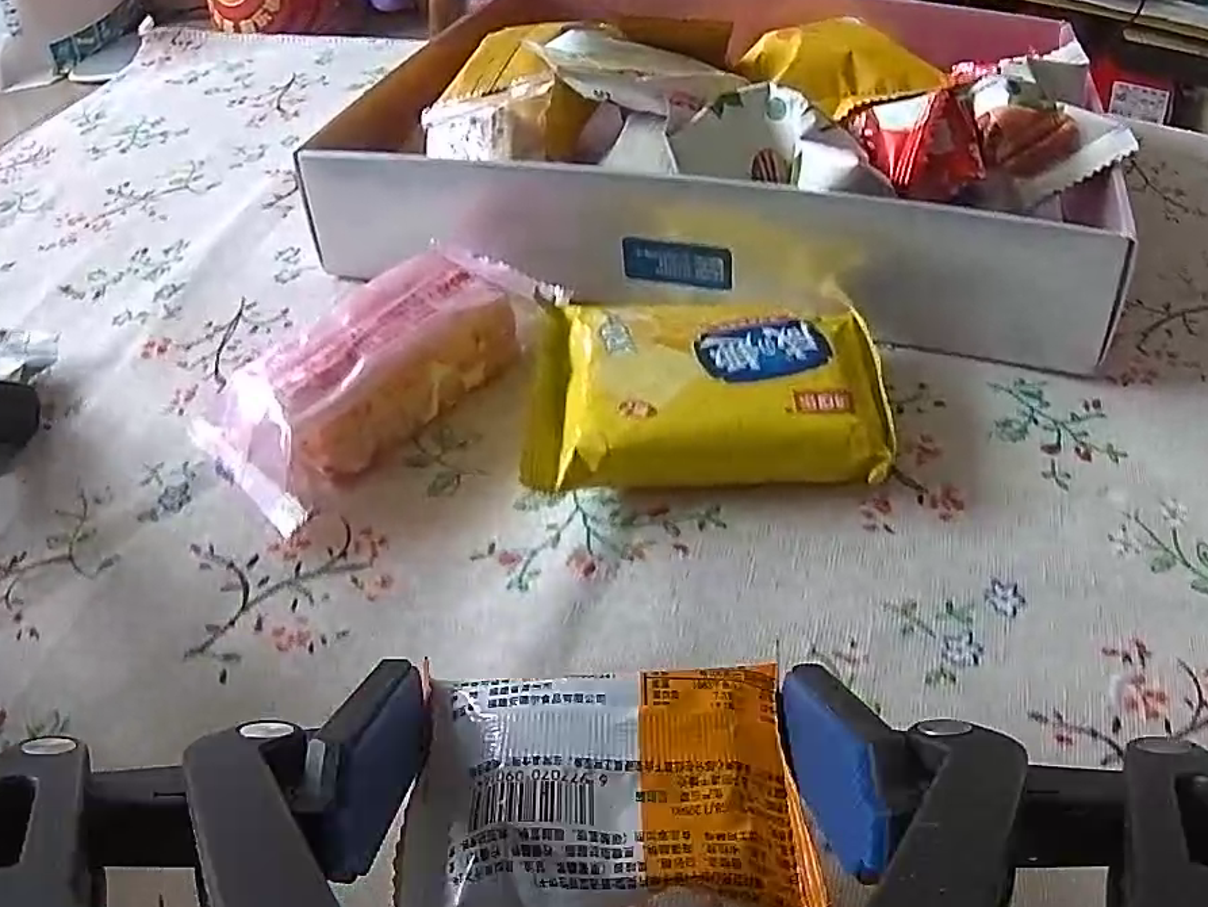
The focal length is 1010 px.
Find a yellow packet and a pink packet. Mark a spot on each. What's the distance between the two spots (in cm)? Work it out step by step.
Yellow packet: pixel (645, 394), depth ≈ 23.2 cm
Pink packet: pixel (375, 370), depth ≈ 24.8 cm
Difference in the image plane ≈ 6.8 cm
Depth difference = 24.8 − 23.2 = 1.6 cm
Distance = √(difference in the image plane² + depth difference²) = √(6.8² + 1.6²) = 7.0 cm
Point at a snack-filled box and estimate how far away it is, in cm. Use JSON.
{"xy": [1021, 290], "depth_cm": 25.3}
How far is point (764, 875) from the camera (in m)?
0.12
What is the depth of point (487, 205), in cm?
28.6
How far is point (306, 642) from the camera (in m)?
0.21
